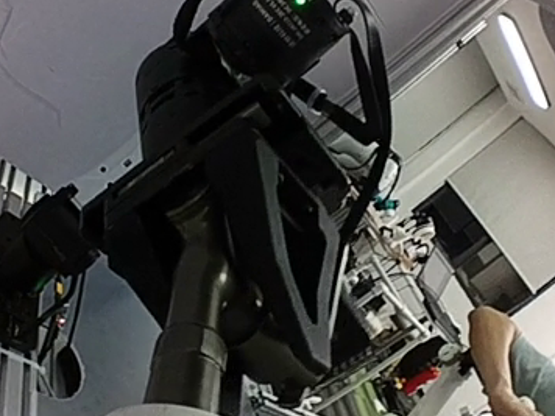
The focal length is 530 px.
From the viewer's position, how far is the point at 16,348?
1.680 feet

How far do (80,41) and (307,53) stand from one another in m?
0.451

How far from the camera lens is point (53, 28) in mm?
583

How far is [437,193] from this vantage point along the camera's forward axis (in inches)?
228.99

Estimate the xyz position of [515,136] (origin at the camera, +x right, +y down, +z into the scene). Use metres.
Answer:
(2.641, -0.757, 5.457)

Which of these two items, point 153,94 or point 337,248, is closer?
point 337,248

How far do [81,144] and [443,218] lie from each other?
5.382 m

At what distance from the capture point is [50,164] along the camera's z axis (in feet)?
2.300

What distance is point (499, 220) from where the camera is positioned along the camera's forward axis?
512.7 centimetres

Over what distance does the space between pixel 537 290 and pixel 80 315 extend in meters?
4.754

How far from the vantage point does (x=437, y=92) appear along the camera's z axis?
5441 millimetres

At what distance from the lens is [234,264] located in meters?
0.165

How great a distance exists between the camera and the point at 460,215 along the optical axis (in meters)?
5.538

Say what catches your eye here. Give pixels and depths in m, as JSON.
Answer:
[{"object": "white-lettered label", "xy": [272, 10], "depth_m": 0.250}]

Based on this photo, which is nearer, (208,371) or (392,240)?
(208,371)

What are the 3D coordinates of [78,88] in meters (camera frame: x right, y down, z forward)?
(-0.257, -0.155, 0.642)

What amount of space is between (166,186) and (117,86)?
0.527 metres

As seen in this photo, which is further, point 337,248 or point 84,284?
point 84,284
